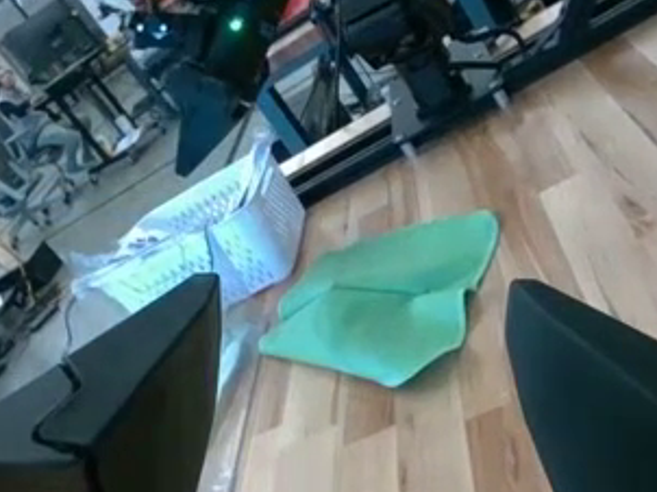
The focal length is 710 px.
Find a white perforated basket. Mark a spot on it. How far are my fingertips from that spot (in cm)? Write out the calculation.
Where the fingertips would meet: at (378, 318), depth ≈ 11.0 cm
White perforated basket: at (233, 220), depth ≈ 63.6 cm
Forward = object depth - fingertip depth = 63.6 - 11.0 = 52.6 cm
Right of the fingertips ≈ -8.1 cm
Down from the fingertips ≈ 0.4 cm
Straight-line distance = √(forward² + right² + down²) = √(52.6² + (-8.1)² + 0.4²) = 53.2 cm
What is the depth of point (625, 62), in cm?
62.9
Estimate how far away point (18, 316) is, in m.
3.944
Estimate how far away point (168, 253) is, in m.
0.656
